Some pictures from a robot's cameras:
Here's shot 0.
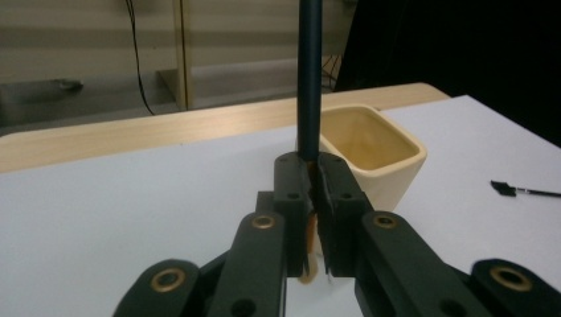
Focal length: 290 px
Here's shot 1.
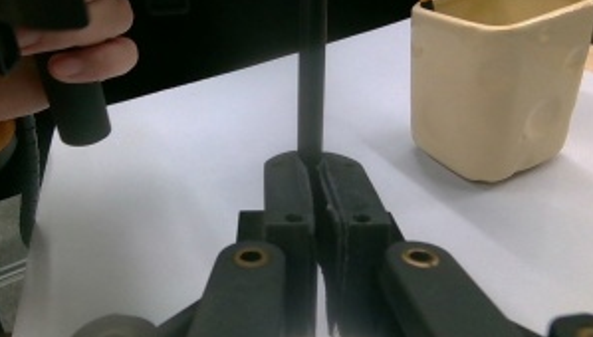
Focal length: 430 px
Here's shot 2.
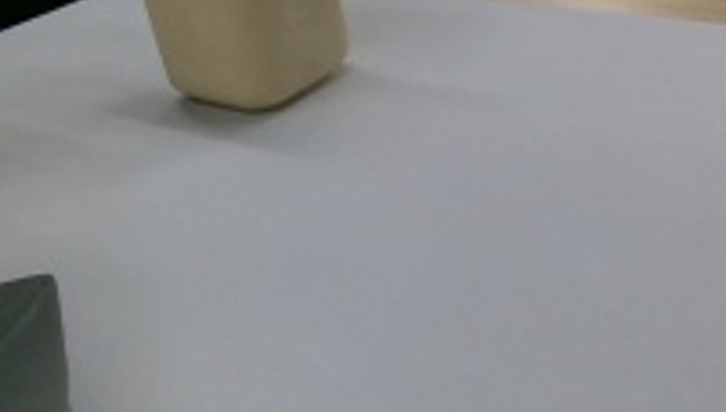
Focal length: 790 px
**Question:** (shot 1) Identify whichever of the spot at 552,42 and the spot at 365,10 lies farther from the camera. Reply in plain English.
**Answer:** The spot at 365,10 is the more distant one.

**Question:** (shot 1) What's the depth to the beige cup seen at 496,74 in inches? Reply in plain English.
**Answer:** 9.7 inches from the camera.

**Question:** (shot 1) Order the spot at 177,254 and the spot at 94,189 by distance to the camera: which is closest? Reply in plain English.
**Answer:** The spot at 177,254, by the look of it.

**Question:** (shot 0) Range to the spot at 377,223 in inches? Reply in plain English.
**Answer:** That's 2.8 inches.

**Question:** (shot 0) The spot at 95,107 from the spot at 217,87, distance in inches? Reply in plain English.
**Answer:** Estimated: 25.2 inches.

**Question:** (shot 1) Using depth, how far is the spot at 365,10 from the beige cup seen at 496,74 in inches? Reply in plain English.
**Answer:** 26.4 inches

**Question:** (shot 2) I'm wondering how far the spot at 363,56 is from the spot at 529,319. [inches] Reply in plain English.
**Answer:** Around 10.1 inches, point to point.

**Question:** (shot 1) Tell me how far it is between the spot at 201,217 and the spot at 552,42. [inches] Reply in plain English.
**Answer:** 9.6 inches or so.

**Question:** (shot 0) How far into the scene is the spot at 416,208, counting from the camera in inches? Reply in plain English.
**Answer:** It's about 13.1 inches away.

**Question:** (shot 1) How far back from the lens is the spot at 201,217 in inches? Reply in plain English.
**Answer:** About 12.3 inches from the camera.

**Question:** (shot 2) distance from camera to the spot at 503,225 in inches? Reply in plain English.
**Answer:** I'd say 11.4 inches.

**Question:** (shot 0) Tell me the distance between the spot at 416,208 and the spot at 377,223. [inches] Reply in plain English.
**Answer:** That's roughly 11.7 inches.

